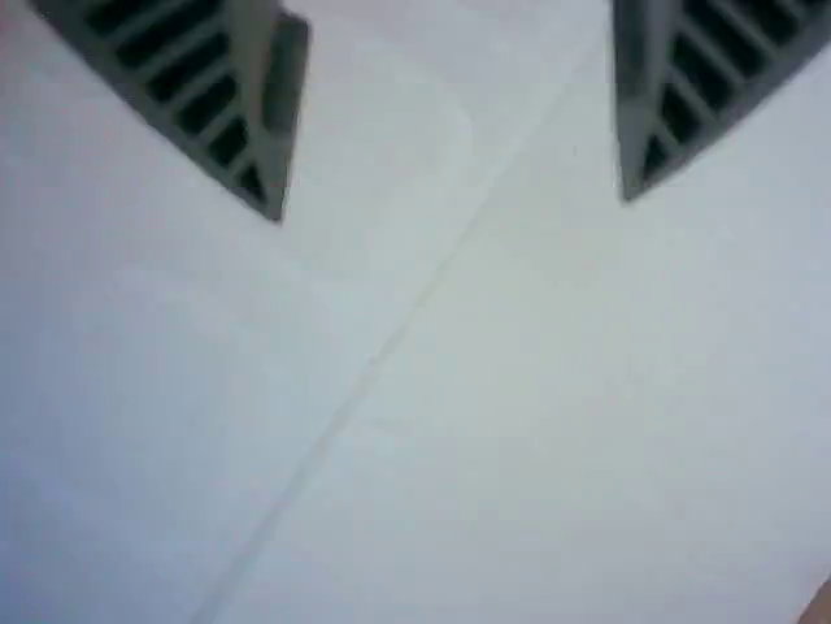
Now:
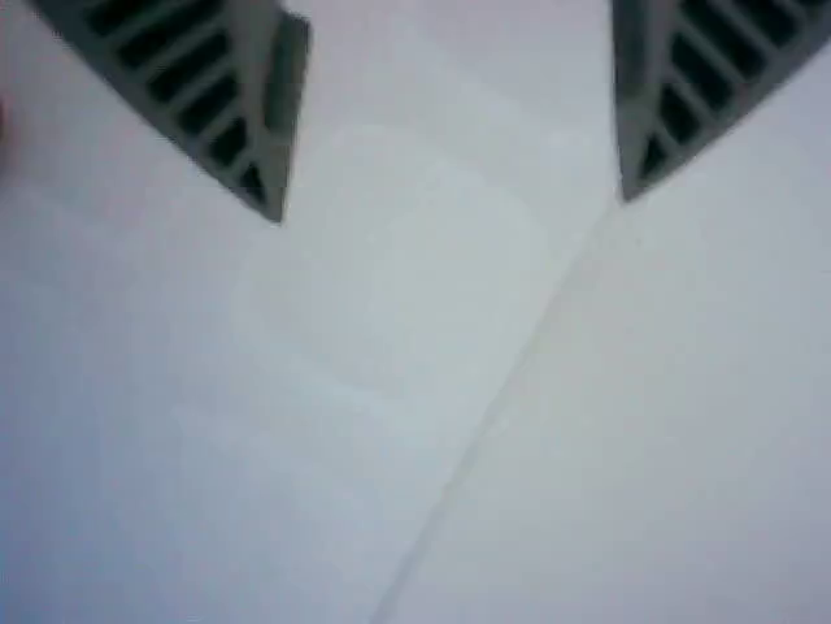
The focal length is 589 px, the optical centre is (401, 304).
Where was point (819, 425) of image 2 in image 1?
[811, 507]
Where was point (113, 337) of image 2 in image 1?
[149, 363]
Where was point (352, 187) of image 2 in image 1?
[389, 244]
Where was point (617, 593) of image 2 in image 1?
out of view
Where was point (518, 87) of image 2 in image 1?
[548, 168]
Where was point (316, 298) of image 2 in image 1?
[345, 343]
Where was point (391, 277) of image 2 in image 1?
[417, 329]
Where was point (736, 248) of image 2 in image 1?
[739, 332]
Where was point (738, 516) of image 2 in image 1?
[730, 591]
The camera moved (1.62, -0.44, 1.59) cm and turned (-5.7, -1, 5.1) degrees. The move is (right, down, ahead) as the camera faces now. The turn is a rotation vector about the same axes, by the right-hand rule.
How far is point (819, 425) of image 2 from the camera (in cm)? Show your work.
Match in image 1: (811, 507)
Lens distortion: small
With the camera's turn undone = (811, 507) rotated by (5.7, 1, -5.1) degrees = (829, 409)
Shift in y = 409 - 425 = -16 px
Pixels from centre = 409 - 304 = 105 px
Depth = (focal length · move down - pixels from centre · move ahead) / shift = (589 · (-0.44) - 105 · 1.59) / (-16) = (-259.16 - 166.95) / (-16) = -426.11 / (-16) = 26.6 cm
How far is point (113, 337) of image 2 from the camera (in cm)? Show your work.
Match in image 1: (149, 363)
Lens distortion: small
With the camera's turn undone = (149, 363) rotated by (5.7, 1, -5.1) degrees = (166, 325)
Shift in x = 166 - 113 = 53 px
Pixels from centre = 166 - 401 = -235 px
Depth = (focal length · move right - pixels from centre · move ahead) / shift = (589 · 1.62 - (-235) · 1.59) / 53 = (954.18 - (-373.65)) / 53 = 1327.83 / 53 = 25.1 cm
